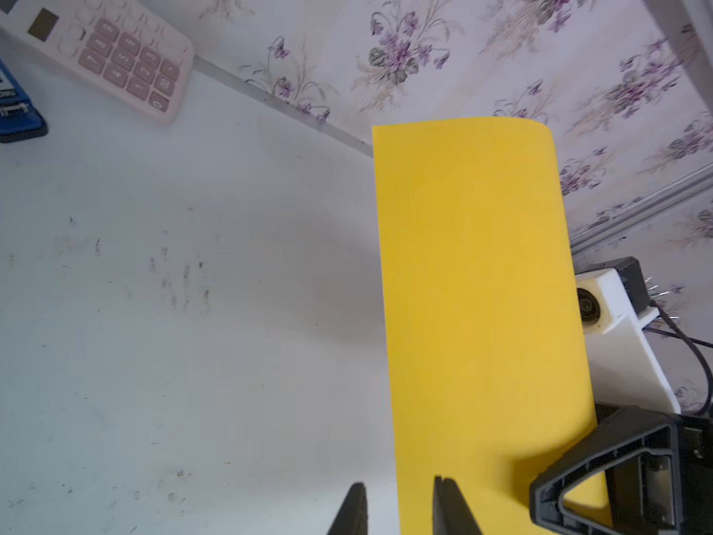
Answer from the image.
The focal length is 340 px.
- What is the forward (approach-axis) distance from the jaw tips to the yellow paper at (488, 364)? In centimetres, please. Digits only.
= 7.1
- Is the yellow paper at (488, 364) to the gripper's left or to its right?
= right
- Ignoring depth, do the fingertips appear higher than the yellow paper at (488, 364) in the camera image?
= no
